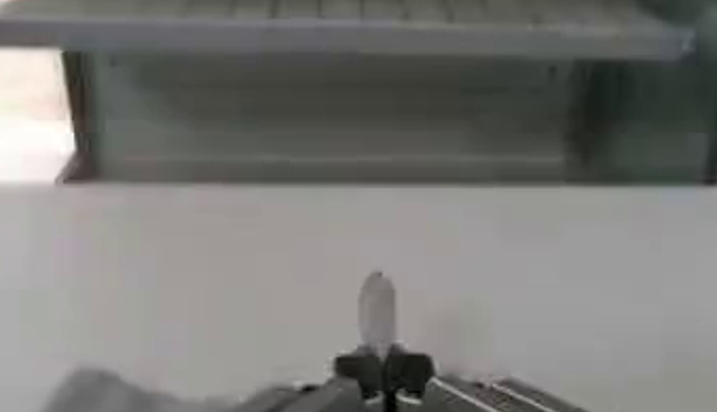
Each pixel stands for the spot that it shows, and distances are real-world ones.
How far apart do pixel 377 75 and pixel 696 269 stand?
0.99 metres

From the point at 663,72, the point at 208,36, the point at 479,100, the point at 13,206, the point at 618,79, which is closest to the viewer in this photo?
the point at 13,206

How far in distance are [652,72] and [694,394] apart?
90.3 cm

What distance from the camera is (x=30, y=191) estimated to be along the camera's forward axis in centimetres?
37.2

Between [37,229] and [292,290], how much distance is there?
0.14 metres

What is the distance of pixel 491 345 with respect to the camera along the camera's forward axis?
275 millimetres

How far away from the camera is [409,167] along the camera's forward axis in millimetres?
1371

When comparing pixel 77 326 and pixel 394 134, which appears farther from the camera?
pixel 394 134

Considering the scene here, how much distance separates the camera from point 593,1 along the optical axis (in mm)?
1014

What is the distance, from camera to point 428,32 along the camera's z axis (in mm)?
876

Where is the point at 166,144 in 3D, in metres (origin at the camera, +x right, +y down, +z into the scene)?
(-0.368, -0.117, 1.346)

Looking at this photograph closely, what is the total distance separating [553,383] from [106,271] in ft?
0.64

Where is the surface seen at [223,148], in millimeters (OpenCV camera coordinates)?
(-259, -109, 1349)

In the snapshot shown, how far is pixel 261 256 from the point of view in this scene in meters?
0.32

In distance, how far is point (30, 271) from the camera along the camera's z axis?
1.015 feet

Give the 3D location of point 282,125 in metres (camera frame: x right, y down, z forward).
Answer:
(-0.143, -0.150, 1.324)

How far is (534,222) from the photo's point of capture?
0.36 metres

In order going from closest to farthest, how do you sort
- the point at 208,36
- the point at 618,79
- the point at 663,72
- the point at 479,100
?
the point at 208,36
the point at 663,72
the point at 618,79
the point at 479,100

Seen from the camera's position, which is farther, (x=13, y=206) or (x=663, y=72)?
(x=663, y=72)

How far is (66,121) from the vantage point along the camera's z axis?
4.067 ft

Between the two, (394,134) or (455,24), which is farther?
(394,134)

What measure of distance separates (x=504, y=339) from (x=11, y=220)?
9.54 inches

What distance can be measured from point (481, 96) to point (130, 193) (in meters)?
1.01
